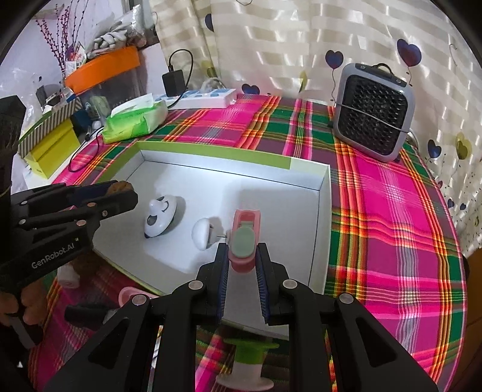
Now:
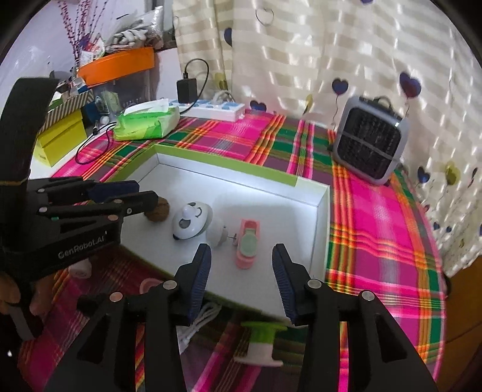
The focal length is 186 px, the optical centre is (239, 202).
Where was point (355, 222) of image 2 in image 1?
[365, 206]
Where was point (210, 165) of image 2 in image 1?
[194, 155]
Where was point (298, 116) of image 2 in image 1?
[294, 95]
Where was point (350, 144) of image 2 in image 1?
[352, 117]
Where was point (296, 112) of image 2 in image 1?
[291, 91]
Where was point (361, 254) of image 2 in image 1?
[374, 243]
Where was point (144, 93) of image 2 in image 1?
[133, 92]
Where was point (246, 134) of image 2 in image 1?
[237, 119]
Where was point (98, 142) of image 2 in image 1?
[90, 147]
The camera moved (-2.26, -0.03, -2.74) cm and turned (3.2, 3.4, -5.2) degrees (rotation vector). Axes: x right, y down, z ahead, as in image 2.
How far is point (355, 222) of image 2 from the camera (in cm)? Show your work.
In image 1: (365, 206)
Lens distortion: too large to triangulate
Depth by eye: about 20.3 cm
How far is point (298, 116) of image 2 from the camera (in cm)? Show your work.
In image 1: (294, 95)
Lens distortion: too large to triangulate
Depth by eye: about 43.1 cm
